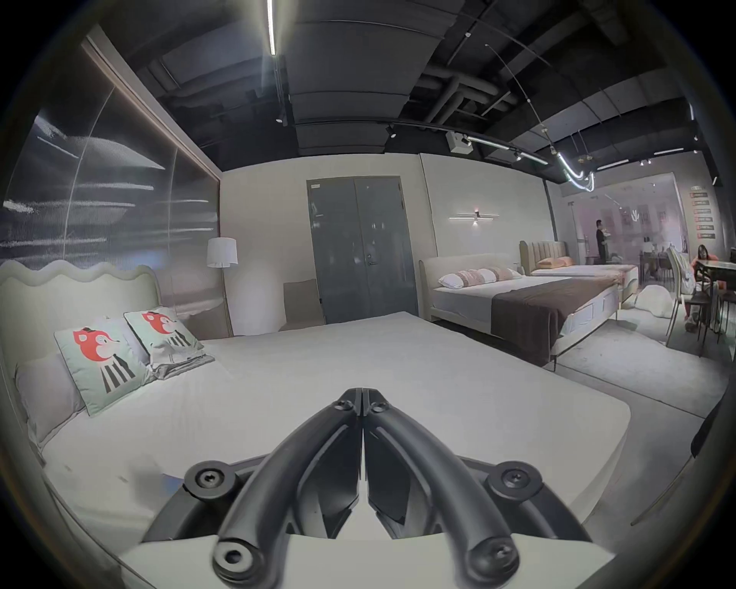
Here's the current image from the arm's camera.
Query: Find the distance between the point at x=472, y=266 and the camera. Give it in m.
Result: Around 3.174 m.
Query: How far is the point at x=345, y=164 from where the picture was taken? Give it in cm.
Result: Around 293.7 cm.
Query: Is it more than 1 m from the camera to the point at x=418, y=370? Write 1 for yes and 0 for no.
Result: 0
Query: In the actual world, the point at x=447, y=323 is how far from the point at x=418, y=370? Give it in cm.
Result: Around 237.8 cm.
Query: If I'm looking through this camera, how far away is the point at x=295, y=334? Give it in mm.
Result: Around 1305 mm.
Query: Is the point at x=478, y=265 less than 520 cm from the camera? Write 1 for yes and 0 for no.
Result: 1
